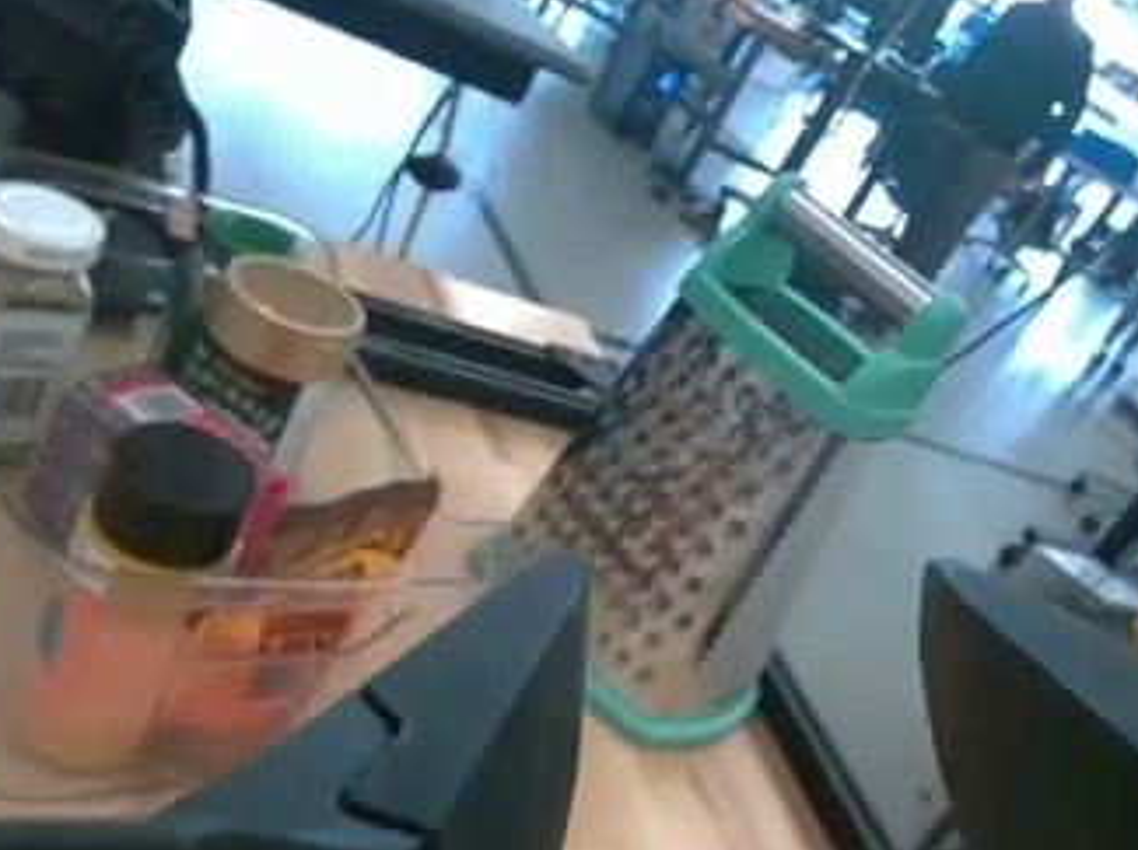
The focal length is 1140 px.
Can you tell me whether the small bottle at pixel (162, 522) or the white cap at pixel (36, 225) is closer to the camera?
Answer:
The small bottle.
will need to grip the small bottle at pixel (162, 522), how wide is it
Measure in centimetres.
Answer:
3.7 cm.
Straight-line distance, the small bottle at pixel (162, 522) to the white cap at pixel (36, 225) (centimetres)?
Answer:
16.3 cm.
